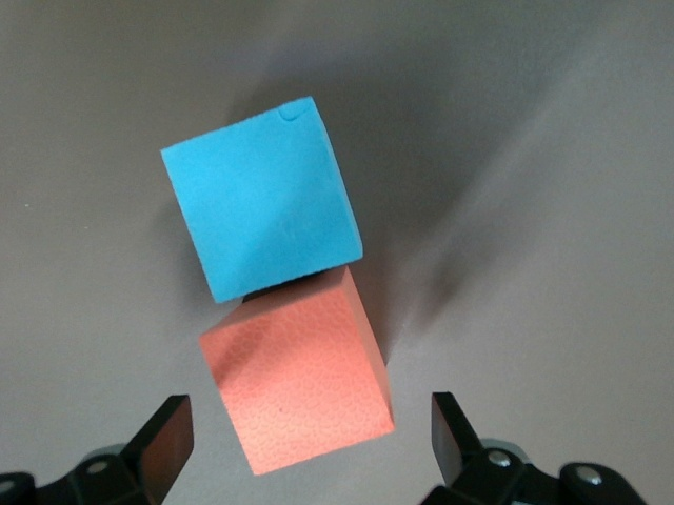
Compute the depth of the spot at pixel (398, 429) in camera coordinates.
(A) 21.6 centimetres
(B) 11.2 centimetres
(A) 21.6 centimetres
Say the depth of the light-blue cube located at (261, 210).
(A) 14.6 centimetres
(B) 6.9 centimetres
(A) 14.6 centimetres
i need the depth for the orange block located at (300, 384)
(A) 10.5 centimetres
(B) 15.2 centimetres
(B) 15.2 centimetres
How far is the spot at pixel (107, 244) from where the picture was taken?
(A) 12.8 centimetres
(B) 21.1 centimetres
(B) 21.1 centimetres
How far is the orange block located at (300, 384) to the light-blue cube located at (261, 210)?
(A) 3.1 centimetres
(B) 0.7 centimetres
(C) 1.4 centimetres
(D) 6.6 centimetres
(D) 6.6 centimetres
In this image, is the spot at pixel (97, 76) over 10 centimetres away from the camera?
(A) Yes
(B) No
(A) Yes
